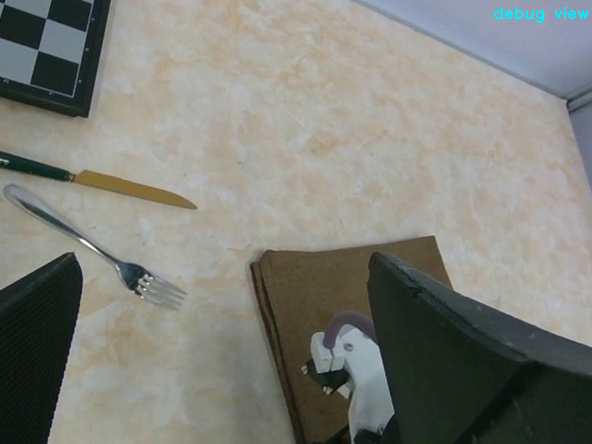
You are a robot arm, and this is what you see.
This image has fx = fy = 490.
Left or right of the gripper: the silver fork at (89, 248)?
Left

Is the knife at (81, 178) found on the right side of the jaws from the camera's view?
No

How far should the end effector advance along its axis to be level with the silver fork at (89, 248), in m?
0.148 m

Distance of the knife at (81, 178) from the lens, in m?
0.413 m

